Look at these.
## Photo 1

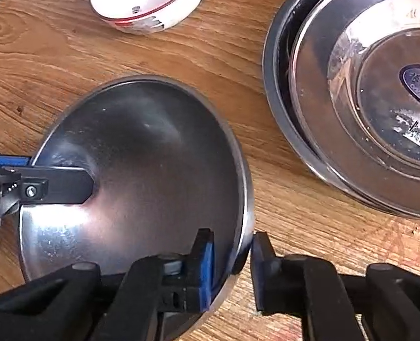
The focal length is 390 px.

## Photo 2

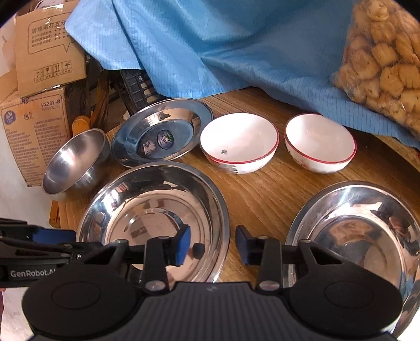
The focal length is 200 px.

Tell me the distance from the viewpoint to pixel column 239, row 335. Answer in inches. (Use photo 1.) 7.2
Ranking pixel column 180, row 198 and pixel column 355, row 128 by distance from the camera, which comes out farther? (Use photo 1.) pixel column 355, row 128
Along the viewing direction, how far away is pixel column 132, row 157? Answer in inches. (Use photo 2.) 10.1
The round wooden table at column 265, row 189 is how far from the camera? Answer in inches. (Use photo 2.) 8.0
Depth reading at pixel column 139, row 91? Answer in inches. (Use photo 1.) 6.4
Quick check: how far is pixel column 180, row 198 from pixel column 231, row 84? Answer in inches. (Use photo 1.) 3.9
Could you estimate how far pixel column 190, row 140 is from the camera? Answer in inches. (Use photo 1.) 6.3
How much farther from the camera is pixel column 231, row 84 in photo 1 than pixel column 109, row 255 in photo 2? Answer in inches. 6.2
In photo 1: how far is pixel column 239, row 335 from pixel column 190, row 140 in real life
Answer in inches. 3.9
